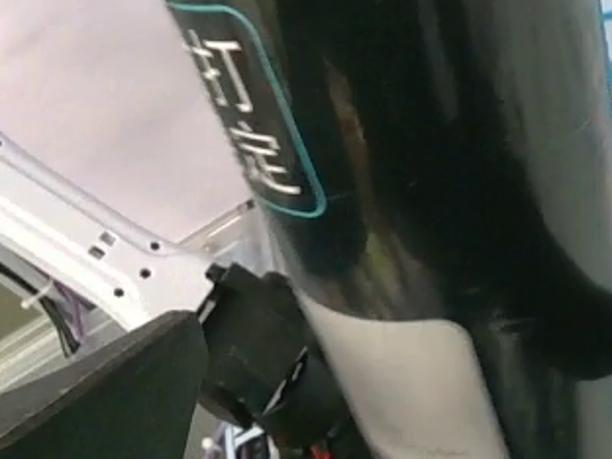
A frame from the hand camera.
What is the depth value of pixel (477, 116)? 10.7 centimeters
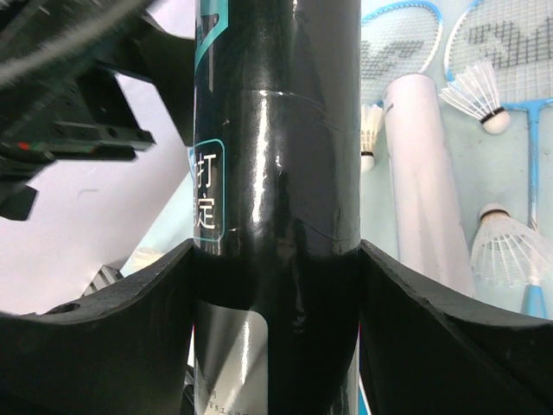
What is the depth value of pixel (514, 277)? 30.3 centimeters
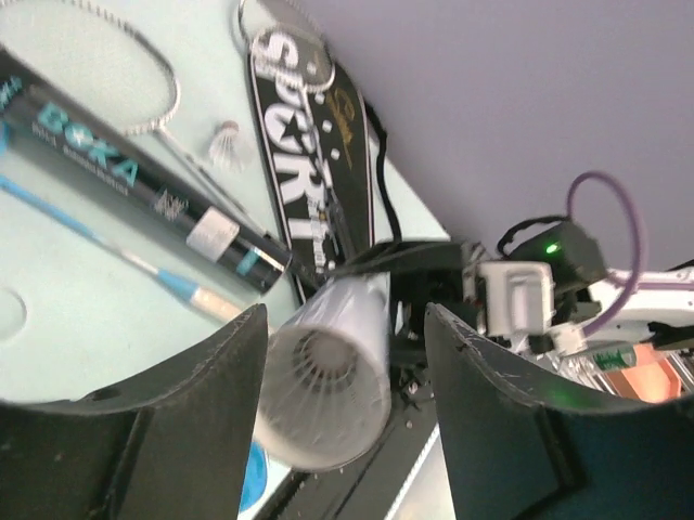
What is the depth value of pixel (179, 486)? 7.1 centimeters
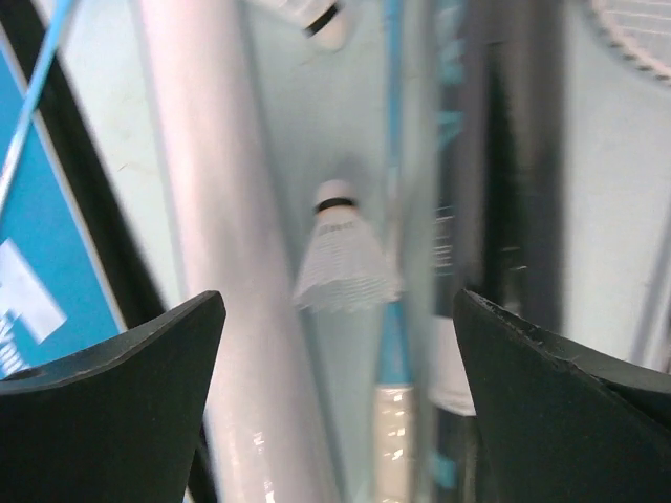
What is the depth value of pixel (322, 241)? 24.3 centimeters
